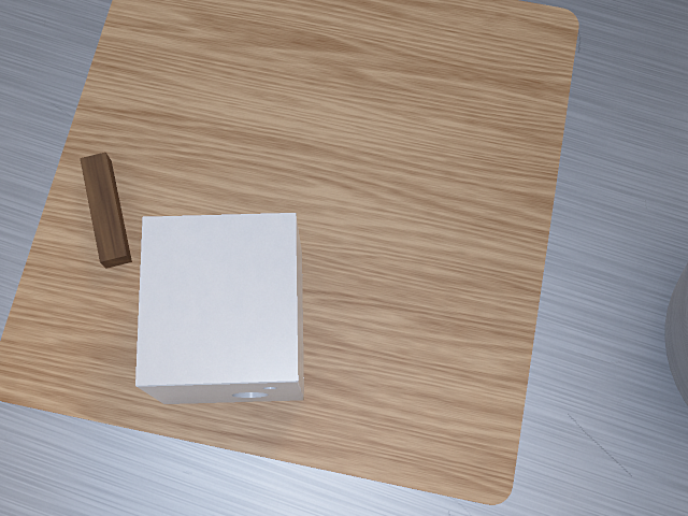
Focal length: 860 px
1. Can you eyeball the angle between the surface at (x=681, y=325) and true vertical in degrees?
6
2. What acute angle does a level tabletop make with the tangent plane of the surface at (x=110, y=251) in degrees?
0
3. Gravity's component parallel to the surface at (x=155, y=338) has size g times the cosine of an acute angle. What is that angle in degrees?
90
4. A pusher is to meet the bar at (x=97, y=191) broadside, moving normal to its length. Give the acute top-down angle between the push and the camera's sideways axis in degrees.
15
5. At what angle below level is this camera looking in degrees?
73
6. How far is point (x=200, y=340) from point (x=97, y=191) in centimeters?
12.2
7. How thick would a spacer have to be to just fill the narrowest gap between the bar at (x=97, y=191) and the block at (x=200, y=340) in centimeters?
1.9
